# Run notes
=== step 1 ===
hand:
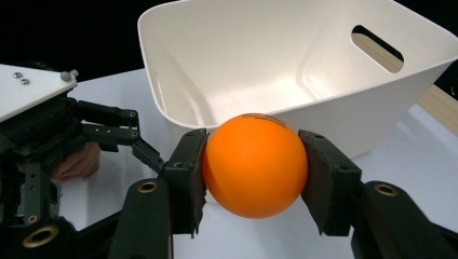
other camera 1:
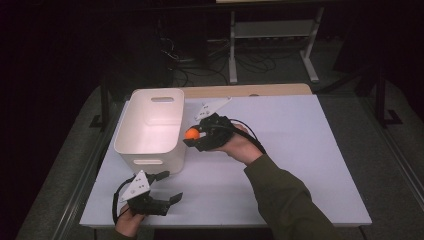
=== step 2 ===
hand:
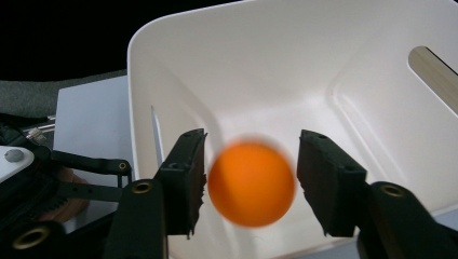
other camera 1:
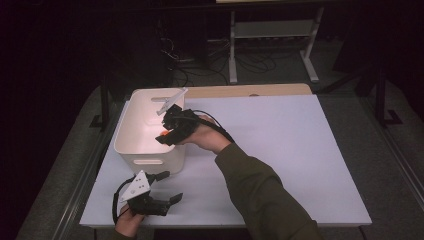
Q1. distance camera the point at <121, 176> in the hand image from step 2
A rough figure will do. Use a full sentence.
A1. The camera sees the point at <121, 176> in the hand image from step 2 at a depth of 7 inches.

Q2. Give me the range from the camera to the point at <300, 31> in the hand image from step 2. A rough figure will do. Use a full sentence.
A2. The point at <300, 31> in the hand image from step 2 has a depth from the camera of 9 inches.

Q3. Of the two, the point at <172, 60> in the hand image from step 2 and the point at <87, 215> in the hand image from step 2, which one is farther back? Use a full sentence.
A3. Comparing the point at <172, 60> in the hand image from step 2 with the point at <87, 215> in the hand image from step 2, the object at greater depth is the point at <87, 215> in the hand image from step 2.

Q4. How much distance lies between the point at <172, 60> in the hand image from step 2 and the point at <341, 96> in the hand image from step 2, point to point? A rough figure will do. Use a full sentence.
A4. The segment joining the point at <172, 60> in the hand image from step 2 and the point at <341, 96> in the hand image from step 2 has a length of 9 inches.

